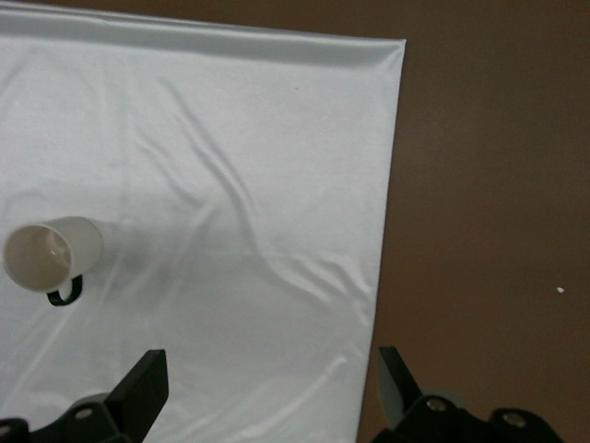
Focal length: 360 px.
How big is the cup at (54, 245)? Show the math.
Real span ≈ 10.9 cm
Opposite edges: (30, 290), (70, 217)
Apparent span = √((70 − 30)² + (290 − 217)²) = 83 px
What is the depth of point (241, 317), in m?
0.574
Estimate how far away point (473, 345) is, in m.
0.588
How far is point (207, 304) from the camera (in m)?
0.569
